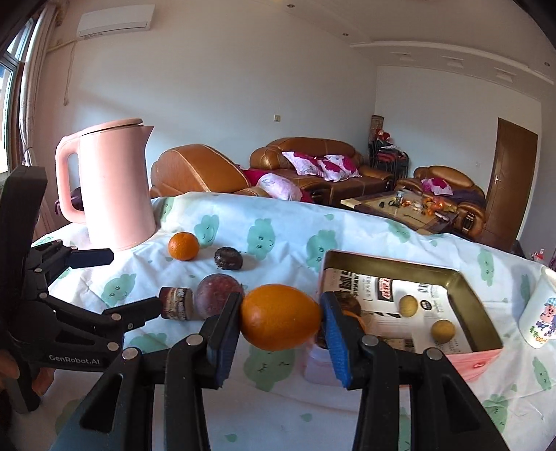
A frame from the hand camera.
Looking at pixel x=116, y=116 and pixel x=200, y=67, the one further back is pixel x=200, y=67.
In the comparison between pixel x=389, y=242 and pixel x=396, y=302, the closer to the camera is pixel x=396, y=302.
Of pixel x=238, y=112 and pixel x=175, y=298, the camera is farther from pixel x=238, y=112.
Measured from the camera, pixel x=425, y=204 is 1.77 m away.
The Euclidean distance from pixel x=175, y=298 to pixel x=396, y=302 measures 0.26 m.
